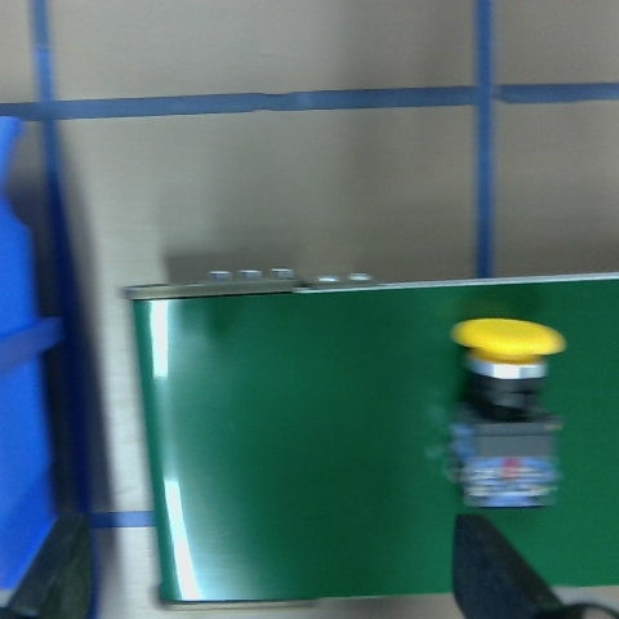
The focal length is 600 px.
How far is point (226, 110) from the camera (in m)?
0.330
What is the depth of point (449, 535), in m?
0.287
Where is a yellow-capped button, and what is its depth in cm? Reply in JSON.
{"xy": [501, 341], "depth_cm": 25.8}
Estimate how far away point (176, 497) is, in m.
0.286
